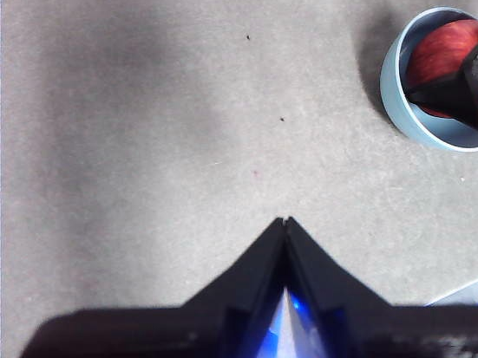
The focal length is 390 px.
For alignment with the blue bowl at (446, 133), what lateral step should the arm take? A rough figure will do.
Roughly 0.14 m to the right.
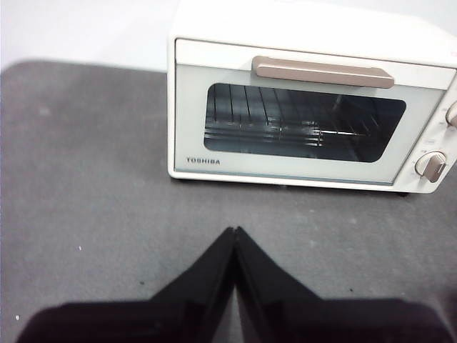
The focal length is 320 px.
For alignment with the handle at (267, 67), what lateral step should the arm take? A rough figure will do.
Roughly 0.03 m to the right.
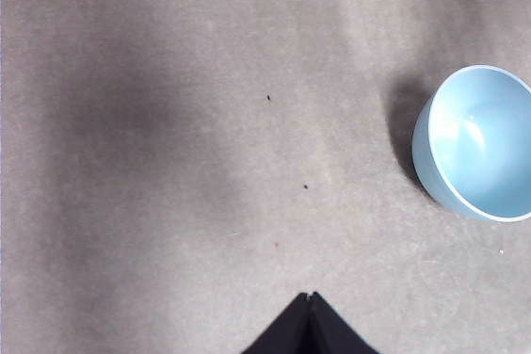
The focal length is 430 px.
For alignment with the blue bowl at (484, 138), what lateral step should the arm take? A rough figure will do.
Roughly 0.15 m to the right.
